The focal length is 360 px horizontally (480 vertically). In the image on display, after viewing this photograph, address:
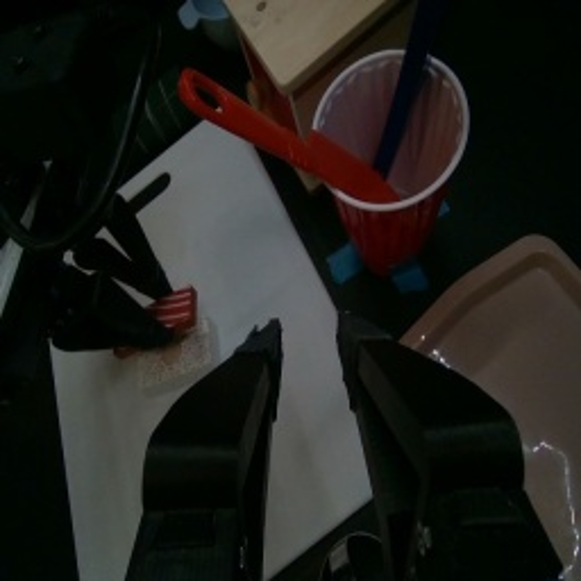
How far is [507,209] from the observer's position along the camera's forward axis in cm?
31.0

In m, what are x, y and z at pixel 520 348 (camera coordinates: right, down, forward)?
(0.172, 0.034, 0.266)

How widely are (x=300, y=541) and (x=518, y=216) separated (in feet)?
0.884

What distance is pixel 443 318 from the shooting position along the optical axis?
0.902 ft

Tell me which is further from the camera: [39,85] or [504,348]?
[504,348]

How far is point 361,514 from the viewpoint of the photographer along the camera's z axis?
0.258 metres

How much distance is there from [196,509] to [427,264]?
289mm

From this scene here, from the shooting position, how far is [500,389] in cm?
26.1

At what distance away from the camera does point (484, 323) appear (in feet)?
0.913

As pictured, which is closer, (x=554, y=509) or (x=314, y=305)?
(x=554, y=509)

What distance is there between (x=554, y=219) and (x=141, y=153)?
0.449m

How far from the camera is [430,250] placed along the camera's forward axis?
0.315 metres

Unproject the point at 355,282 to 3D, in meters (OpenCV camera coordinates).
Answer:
(0.057, -0.004, 0.323)

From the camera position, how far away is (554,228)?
295mm

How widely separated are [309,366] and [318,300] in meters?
0.047

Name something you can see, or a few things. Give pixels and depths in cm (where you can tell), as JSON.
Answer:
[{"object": "red cup", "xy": [384, 239]}, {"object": "red spatula", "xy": [271, 137]}, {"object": "tan tray", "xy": [511, 341], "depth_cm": 26.9}]

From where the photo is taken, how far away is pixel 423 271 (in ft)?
1.017

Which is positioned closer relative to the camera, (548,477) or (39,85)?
(39,85)
